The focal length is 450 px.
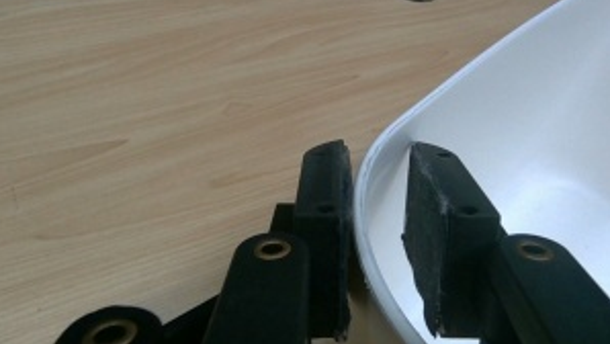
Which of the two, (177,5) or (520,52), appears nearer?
(520,52)

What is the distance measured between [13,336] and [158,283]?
61mm

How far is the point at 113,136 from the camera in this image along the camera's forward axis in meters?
0.283

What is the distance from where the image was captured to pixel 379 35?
39.3 centimetres

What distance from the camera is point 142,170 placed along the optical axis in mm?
268

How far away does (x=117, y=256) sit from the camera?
0.756 ft

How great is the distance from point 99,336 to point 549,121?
0.242 metres

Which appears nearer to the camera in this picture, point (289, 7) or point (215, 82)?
point (215, 82)

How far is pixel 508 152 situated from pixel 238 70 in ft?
0.673

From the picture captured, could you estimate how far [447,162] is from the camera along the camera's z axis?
0.092 meters

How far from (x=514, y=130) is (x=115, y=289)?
8.16 inches

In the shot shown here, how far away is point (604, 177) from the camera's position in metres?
0.252

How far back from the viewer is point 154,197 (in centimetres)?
25.6

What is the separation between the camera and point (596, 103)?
0.233m

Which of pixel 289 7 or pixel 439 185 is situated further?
pixel 289 7

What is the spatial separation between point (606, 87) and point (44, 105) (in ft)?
1.105

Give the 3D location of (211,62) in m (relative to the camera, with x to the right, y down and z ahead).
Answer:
(-0.070, -0.083, 0.343)

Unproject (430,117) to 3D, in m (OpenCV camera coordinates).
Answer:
(0.040, -0.017, 0.137)

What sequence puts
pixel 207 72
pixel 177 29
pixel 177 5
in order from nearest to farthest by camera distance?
pixel 207 72 → pixel 177 29 → pixel 177 5

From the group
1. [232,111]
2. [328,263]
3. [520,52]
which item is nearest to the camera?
[328,263]

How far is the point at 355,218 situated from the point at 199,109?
0.237 meters

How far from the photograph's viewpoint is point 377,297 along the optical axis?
8.0cm

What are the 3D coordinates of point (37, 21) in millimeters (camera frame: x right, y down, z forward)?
(-205, -116, 354)
